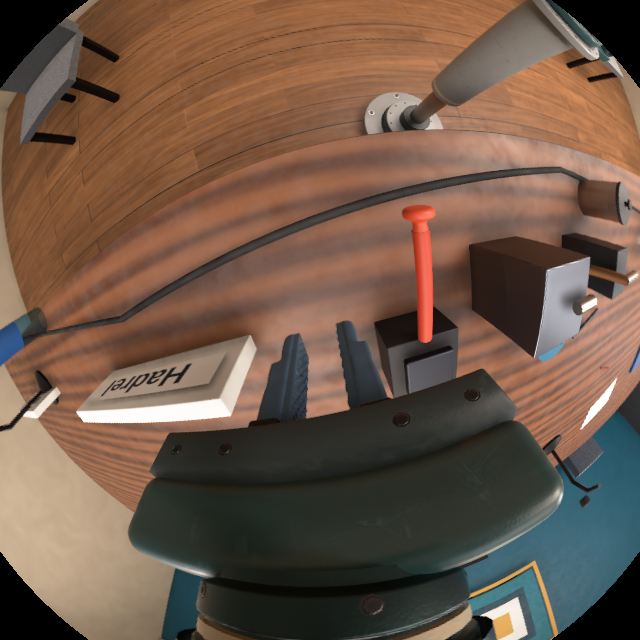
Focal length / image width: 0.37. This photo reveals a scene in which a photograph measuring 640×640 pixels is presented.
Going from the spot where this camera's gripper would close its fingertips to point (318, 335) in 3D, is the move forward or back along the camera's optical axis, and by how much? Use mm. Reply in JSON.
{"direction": "forward", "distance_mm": 168}

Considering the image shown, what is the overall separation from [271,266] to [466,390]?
0.26 meters

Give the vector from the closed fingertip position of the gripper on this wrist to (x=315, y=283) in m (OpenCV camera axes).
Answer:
(-0.007, -0.058, 0.138)

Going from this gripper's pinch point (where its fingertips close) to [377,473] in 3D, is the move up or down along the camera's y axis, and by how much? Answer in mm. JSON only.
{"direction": "down", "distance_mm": 19}

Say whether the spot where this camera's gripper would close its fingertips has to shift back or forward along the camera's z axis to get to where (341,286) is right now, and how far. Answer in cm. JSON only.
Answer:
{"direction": "forward", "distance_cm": 14.0}

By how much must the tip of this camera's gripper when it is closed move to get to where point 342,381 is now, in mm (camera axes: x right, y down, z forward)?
(33, 80, 201)

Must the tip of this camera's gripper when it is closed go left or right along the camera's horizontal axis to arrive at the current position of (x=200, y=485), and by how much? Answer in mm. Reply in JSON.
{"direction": "left", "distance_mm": 33}

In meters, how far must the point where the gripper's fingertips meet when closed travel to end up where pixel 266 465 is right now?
0.10

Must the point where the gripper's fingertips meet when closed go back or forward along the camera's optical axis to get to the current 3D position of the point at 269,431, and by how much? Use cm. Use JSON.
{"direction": "back", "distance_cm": 8.9}

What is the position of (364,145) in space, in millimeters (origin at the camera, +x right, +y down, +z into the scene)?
(51, -202, 221)

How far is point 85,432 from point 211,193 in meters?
0.91

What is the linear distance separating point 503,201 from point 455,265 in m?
0.13

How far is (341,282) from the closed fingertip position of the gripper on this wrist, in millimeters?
152

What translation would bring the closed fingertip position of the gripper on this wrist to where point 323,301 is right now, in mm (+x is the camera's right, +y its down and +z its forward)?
(3, -37, 148)

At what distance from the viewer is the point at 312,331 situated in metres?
0.32

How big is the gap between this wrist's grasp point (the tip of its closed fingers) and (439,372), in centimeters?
17.1

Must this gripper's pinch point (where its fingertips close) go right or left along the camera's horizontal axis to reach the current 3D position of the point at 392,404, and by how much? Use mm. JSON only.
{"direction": "right", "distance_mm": 19}

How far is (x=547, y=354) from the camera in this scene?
0.28 m

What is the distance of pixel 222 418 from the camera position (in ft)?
1.27

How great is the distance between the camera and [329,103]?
73.9cm
